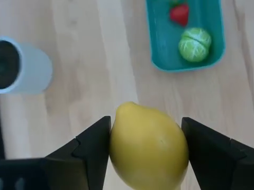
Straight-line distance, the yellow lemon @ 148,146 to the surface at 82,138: 3.1 centimetres.
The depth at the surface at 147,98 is 30.8 centimetres.
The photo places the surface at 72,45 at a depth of 34.2 centimetres.
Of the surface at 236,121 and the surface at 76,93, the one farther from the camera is the surface at 76,93.
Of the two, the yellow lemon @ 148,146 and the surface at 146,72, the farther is the surface at 146,72.
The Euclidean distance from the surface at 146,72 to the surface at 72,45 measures 15.7 centimetres.
